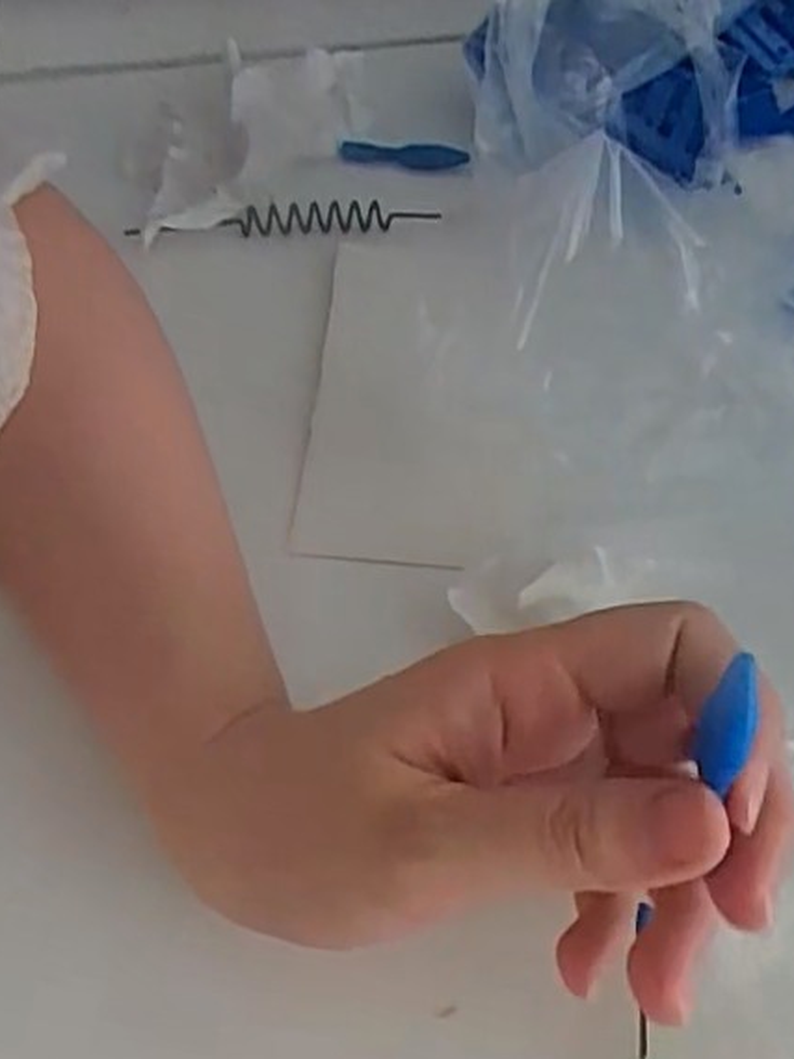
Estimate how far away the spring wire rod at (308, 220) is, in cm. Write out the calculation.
Opposite edges: (205, 228), (442, 219)
Actual size ≈ 9.4 cm
Size in pixels = sqrt((442 - 205)^2 + (228 - 219)^2) = 237 px
Focal length ≈ 1040 px
Depth = focal length * actual size / size in pixels = 1040 * 9.4 / 237 = 41.2 cm
